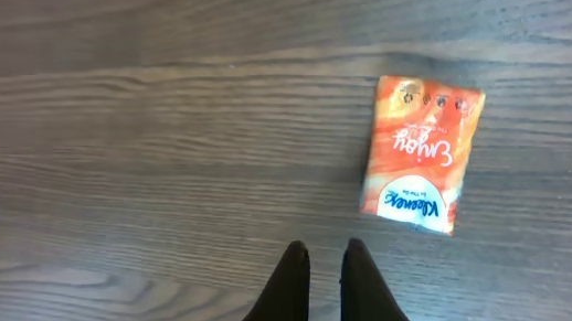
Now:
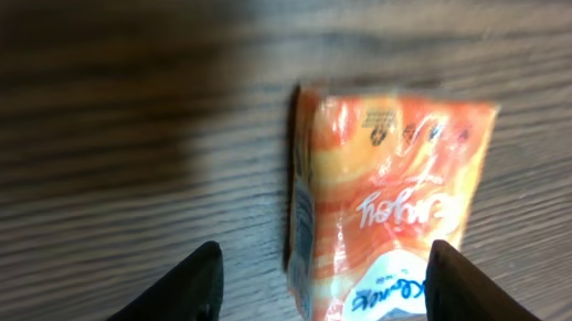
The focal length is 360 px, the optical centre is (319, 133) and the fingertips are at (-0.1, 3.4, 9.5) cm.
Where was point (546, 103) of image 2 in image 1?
out of view
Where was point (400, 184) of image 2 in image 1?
[420, 129]
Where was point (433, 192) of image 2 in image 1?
[440, 139]
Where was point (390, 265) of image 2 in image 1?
[414, 184]
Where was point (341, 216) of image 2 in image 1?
[382, 136]
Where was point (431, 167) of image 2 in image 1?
[439, 121]
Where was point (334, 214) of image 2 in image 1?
[379, 135]
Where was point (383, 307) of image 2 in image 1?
[408, 214]
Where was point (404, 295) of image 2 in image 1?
[423, 212]
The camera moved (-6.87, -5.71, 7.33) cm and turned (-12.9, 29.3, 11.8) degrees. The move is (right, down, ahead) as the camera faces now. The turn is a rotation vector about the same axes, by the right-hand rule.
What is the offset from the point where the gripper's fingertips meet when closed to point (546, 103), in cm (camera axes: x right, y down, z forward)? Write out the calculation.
Same point in image 1: out of view, so can't triangulate
Estimated depth ≈ 14.0 cm
Right of the camera = (x − centre x) × depth ÷ focal length = (546 − 319) × 14.0 ÷ 360 = 8.8 cm
Down from the camera = (y − centre y) × depth ÷ focal length = (103 − 133) × 14.0 ÷ 360 = -1.2 cm
From the fingertips = (right, down, depth) − fingertips = (8.8, -1.2, 14.0) − (-0.1, 3.4, 9.5) = (8.9, -4.6, 4.5) cm
Between the fingers? no
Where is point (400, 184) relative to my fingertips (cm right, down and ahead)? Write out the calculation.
Same point in image 1: (420, 129)
Lens distortion: small
Corrected for the turn = (420, 129) rotated by (12.9, -29.3, -11.8) degrees = (221, 44)
Disparity in x = 221 − 400 = -179 px
Pixels from centre = 221 − 319 = -98 px
Depth = (focal length × move right − pixels from centre × move ahead) ÷ disparity = (360 × (-6.87) − (-98) × 7.33) ÷ (-179) = (-2473.2 − (-718.34)) ÷ (-179) = -1754.86 ÷ (-179) = 9.8 cm
Right of the camera = (x − centre x) × depth ÷ focal length = (400 − 319) × 9.8 ÷ 360 = 2.2 cm
Down from the camera = (y − centre y) × depth ÷ focal length = (184 − 133) × 9.8 ÷ 360 = 1.4 cm
From the fingertips = (right, down, depth) − fingertips = (2.2, 1.4, 9.8) − (-0.1, 3.4, 9.5) = (2.3, -2.0, 0.3) cm
Between the fingers? maybe
